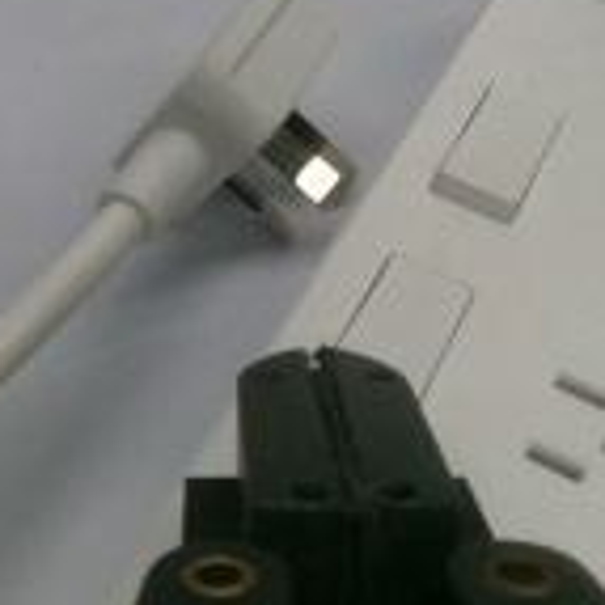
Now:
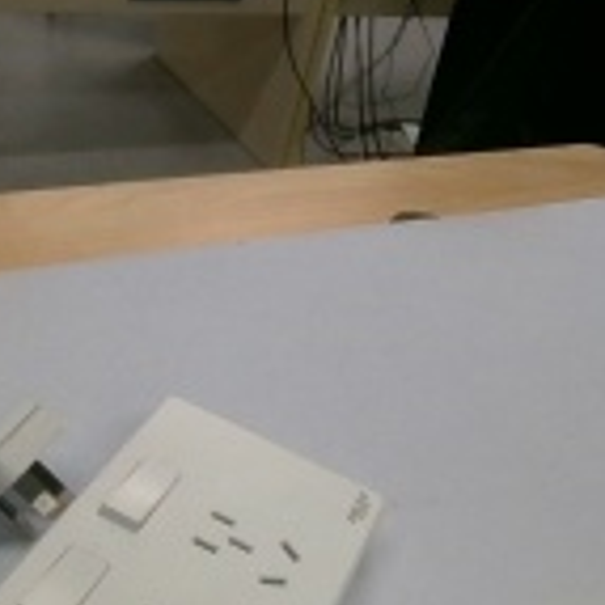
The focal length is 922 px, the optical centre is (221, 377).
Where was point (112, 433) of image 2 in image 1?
[392, 59]
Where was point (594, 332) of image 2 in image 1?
out of view
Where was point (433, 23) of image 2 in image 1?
out of view
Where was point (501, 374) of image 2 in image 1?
out of view
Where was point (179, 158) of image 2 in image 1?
out of view
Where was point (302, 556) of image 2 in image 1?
out of view
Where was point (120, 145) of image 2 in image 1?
out of view
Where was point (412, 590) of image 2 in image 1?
out of view
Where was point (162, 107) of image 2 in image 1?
out of view
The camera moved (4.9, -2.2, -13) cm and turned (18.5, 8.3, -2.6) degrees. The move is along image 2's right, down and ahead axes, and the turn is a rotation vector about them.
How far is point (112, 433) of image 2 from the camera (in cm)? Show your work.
In image 1: (392, 59)
Lens distortion: small
With the camera's turn undone = (392, 59) rotated by (-18.5, -8.3, 2.6) degrees = (257, 376)
Parallax in x = 257 − 112 = 145 px
Pixels from centre = 257 − 221 = 36 px
Depth = (focal length × move right − pixels from centre × move ahead) / parallax = (922 × 4.9 − 36 × (-13)) / 145 = (4517.8 − (-468)) / 145 = 4985.8 / 145 = 34.4 cm
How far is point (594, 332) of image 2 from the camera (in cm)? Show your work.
In image 1: out of view, so can't triangulate
Estimated depth ≈ 46.6 cm
